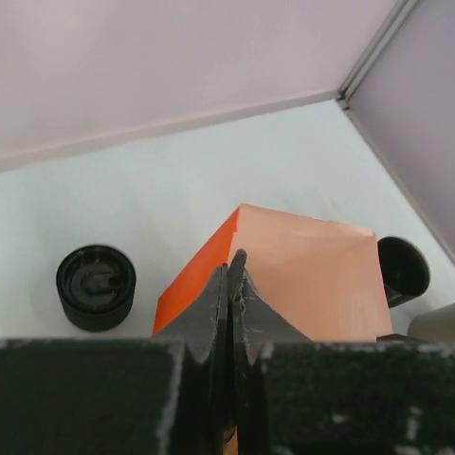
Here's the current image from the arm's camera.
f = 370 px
- To grasp the black lid at (95, 277), what opening width is needed? No need to be exact.
- 3 in
